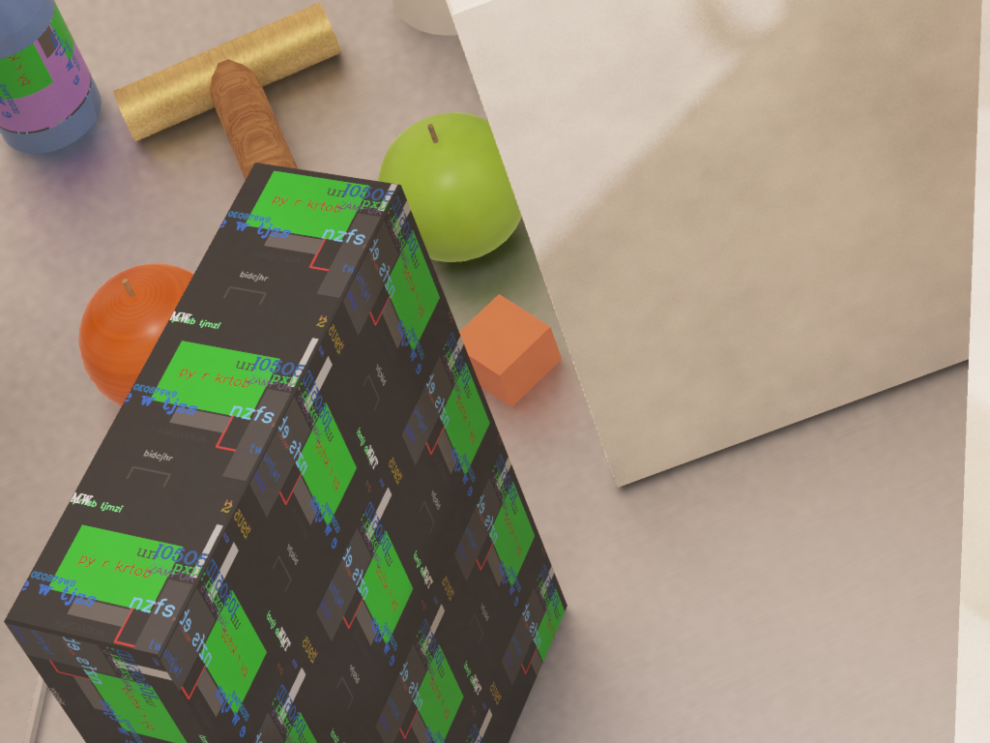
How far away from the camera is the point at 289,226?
0.98 m

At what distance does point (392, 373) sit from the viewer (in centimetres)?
100.2

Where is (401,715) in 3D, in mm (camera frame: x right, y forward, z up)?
(-34, 1056, -126)

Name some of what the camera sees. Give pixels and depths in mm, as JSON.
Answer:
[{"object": "block", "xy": [509, 349], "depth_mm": 1249}]

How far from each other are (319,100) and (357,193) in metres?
0.43

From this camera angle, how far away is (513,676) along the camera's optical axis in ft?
3.77

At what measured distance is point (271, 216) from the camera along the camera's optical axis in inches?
38.92

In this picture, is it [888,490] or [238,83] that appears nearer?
[888,490]

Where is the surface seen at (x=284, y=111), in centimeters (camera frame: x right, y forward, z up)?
(-10.2, 140.5, 12.6)

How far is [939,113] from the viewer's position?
3.600 feet

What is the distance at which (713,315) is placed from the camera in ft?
3.77

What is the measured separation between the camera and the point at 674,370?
3.833ft

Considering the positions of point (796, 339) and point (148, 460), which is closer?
point (148, 460)

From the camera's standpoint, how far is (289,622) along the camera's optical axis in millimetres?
962

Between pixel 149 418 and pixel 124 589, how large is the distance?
0.220 feet

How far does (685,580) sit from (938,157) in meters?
0.20

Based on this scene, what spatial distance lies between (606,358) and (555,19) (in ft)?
0.61

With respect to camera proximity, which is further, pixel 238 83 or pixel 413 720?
pixel 238 83
